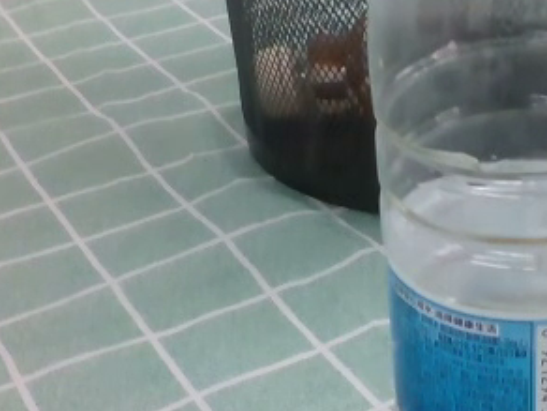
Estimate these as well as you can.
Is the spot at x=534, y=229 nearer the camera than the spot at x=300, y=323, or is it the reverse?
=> the spot at x=534, y=229
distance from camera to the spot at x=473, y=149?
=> 210 millimetres
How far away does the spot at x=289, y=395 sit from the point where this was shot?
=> 351 millimetres
